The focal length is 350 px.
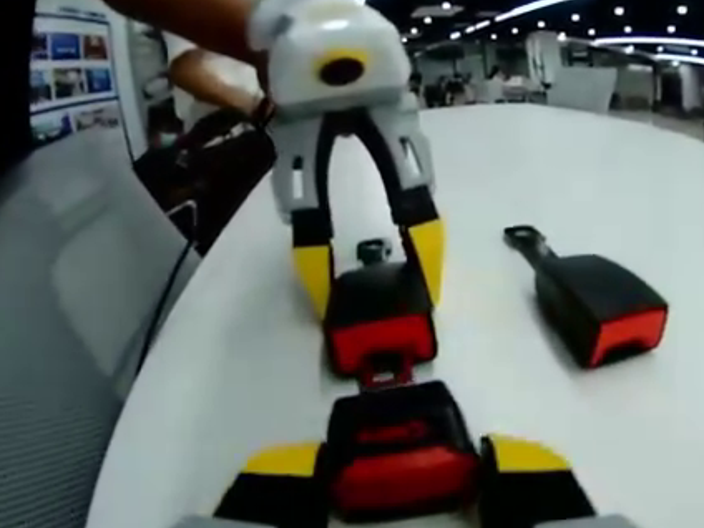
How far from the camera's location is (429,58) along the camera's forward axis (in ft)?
17.458

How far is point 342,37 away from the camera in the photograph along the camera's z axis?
13.5 cm

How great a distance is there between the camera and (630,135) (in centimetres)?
63.0

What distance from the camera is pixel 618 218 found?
25.4 centimetres

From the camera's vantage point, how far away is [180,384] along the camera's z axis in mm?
183

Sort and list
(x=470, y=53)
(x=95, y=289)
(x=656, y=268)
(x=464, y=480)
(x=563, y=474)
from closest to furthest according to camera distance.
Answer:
(x=563, y=474) → (x=464, y=480) → (x=656, y=268) → (x=95, y=289) → (x=470, y=53)

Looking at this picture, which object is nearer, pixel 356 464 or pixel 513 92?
pixel 356 464

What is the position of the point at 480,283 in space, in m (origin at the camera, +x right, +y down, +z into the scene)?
(0.082, 0.012, 0.212)

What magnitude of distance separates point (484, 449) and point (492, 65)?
21.133ft

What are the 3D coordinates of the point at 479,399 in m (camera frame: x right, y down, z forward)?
(0.054, 0.058, 0.135)

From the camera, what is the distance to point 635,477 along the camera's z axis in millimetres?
79

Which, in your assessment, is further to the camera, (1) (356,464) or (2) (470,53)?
(2) (470,53)

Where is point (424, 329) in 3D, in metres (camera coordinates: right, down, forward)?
(0.032, 0.029, 0.151)

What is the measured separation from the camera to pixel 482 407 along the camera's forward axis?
13.1 cm

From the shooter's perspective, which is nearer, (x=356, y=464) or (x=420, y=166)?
(x=356, y=464)

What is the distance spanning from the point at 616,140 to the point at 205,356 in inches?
32.64

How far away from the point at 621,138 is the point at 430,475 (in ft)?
2.778

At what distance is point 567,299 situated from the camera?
0.144 m

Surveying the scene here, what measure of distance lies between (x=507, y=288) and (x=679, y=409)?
12.8 centimetres

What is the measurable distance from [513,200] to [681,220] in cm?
18.8

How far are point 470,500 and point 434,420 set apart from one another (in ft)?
0.108

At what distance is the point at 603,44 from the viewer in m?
3.696

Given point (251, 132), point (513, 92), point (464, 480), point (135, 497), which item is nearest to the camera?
point (464, 480)
